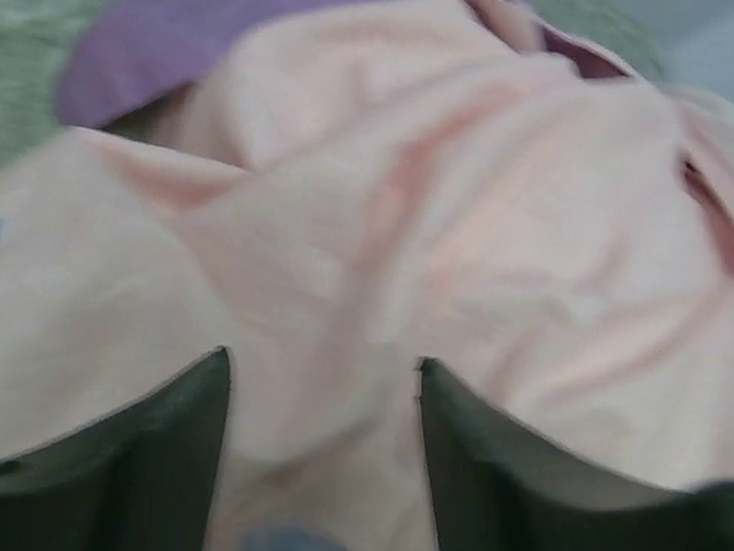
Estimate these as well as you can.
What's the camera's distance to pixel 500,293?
0.202m.

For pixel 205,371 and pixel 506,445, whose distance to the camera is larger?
Pixel 205,371.

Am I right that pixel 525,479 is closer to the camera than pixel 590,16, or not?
Yes.

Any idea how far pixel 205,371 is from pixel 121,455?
0.047m.

